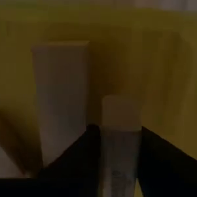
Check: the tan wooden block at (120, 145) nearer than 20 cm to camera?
Yes
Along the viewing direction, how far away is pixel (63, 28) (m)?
The camera is 0.104 m from pixel (63, 28).
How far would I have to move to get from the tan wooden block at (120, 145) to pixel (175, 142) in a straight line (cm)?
I get 6.1 cm.
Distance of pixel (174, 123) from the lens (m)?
0.126 m from the camera.
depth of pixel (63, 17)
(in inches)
Close to 4.0 in.
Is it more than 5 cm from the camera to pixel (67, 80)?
Yes
